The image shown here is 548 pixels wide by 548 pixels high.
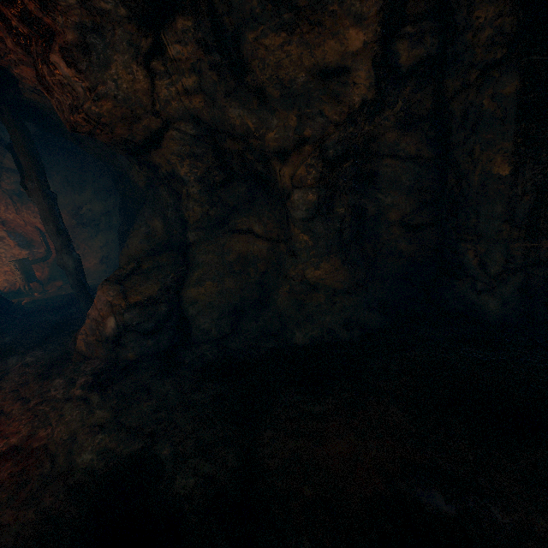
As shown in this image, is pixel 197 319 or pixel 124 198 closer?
pixel 197 319

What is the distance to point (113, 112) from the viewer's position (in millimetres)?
3615

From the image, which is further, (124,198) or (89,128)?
(124,198)

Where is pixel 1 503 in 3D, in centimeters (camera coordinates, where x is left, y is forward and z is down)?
(239, 240, 202)

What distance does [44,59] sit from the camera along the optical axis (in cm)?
321

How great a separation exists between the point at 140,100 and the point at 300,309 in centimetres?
360

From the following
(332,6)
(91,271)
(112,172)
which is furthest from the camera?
(91,271)

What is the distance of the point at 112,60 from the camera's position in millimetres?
3336

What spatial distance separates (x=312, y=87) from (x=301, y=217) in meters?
1.65

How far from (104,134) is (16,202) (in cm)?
857

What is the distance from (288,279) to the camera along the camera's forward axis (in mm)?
4098

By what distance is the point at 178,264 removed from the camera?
15.6ft

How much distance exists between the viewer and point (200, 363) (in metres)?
3.93

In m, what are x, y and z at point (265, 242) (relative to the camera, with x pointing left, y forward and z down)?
(0.14, 4.70, -0.54)

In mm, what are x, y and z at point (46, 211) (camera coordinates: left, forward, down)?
(4680, 5641, -1296)

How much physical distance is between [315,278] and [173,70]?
336 centimetres

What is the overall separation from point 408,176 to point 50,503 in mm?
5612

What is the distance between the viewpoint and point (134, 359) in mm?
4258

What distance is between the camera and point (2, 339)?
586 centimetres

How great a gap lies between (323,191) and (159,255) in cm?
306

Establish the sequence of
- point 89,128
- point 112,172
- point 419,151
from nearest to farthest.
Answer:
point 89,128 < point 419,151 < point 112,172

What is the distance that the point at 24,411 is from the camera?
3514 millimetres

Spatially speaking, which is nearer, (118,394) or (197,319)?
(118,394)
